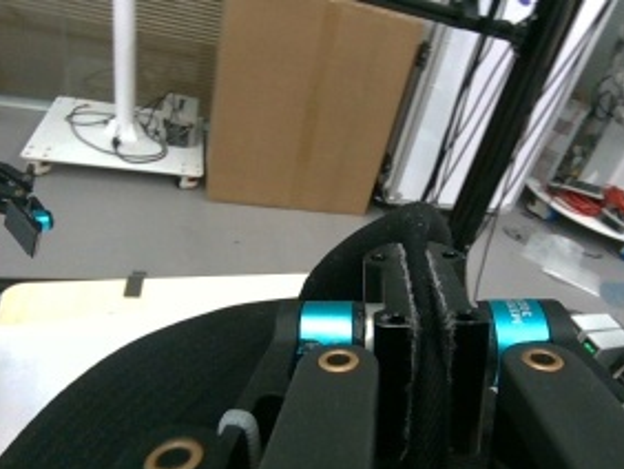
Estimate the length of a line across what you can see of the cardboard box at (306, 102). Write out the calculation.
True size ≈ 72.4 cm
Edge pixels: (215, 93), (393, 112)
Size in pixels = √((393 - 215)² + (112 - 93)²) = 179 px
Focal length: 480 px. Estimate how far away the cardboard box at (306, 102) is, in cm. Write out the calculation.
Depth = focal length · true size / size in pixels = 480 · 72.4 / 179 = 194.1 cm
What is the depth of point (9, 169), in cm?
36.2
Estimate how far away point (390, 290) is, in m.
0.091
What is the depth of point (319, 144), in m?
2.036
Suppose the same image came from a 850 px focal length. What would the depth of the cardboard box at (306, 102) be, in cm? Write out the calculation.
Depth = focal length · true size / size in pixels = 850 · 72.4 / 179 = 343.8 cm
